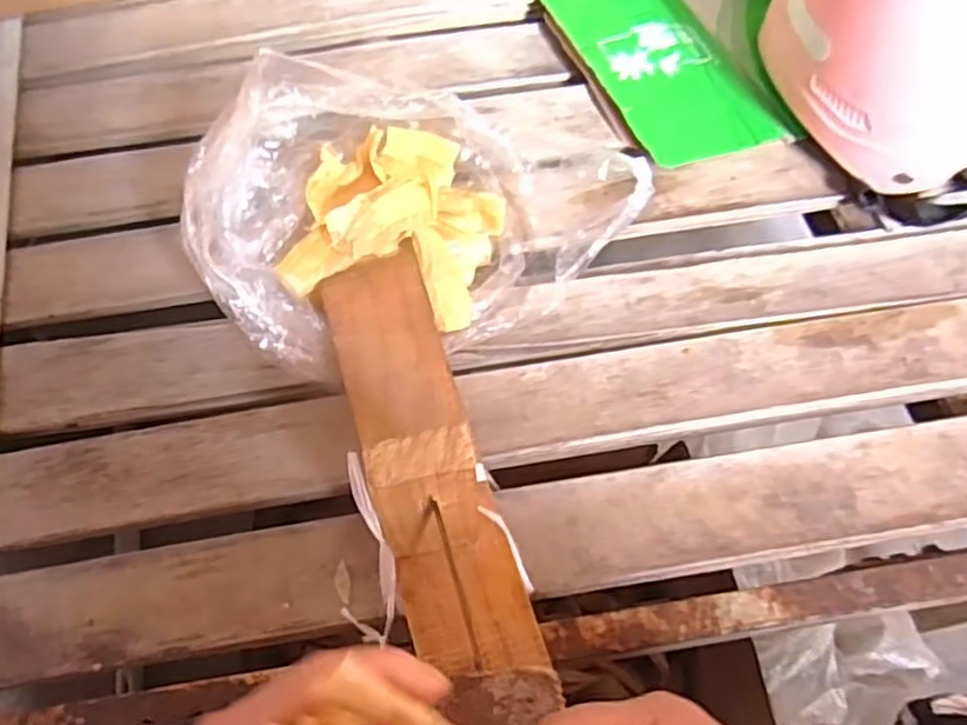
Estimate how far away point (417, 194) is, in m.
0.397
